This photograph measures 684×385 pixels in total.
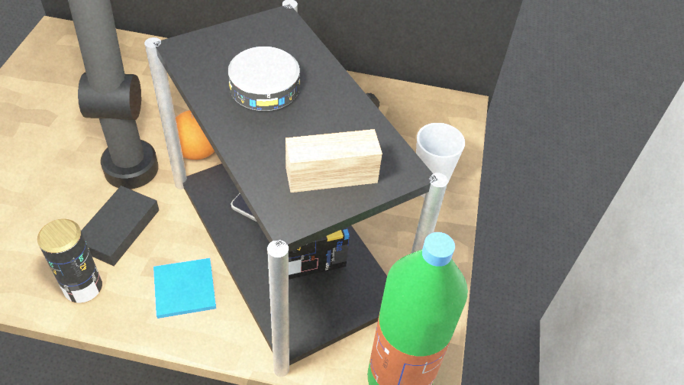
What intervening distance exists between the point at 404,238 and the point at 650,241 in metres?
0.465

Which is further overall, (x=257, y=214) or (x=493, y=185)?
(x=493, y=185)

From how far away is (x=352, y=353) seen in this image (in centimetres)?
90.6

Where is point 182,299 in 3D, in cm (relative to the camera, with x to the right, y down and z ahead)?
(-22.5, 15.2, 93.3)

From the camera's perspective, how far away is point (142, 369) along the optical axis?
65.87 inches

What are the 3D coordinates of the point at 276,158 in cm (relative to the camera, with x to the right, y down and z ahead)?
(-7.3, -3.8, 74.1)

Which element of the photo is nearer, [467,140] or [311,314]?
[311,314]

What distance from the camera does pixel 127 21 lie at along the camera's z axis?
4.352 ft

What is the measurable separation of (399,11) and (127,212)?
583 mm

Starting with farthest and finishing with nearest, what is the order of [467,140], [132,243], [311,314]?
1. [467,140]
2. [132,243]
3. [311,314]

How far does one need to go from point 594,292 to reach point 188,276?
894mm

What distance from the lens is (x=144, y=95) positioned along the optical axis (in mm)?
1203

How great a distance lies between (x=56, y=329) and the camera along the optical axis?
903mm

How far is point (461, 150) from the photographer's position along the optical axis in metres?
1.005

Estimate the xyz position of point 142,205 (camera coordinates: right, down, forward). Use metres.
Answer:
(-0.306, 0.019, 1.012)

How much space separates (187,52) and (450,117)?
0.543 meters

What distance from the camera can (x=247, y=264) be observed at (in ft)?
3.181

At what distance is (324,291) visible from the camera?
37.34 inches

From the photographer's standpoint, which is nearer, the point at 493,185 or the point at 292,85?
the point at 292,85

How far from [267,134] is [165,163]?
0.399 m

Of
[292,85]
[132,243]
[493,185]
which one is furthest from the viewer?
[493,185]

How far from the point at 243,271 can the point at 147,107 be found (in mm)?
405

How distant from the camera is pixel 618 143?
2.287 m
